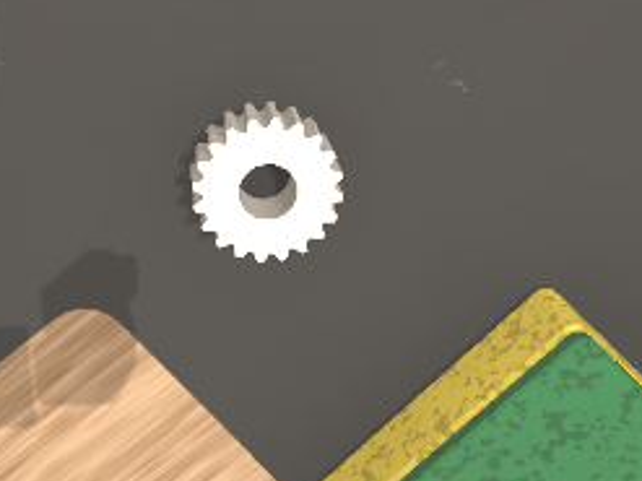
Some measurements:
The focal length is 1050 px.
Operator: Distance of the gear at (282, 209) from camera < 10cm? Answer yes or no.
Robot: No
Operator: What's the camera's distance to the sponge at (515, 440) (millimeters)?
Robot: 263
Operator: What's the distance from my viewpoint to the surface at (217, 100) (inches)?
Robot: 10.0
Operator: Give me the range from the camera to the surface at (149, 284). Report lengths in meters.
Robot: 0.270
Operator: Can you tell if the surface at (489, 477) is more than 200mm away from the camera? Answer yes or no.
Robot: Yes
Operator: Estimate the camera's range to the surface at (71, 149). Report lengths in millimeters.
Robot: 254
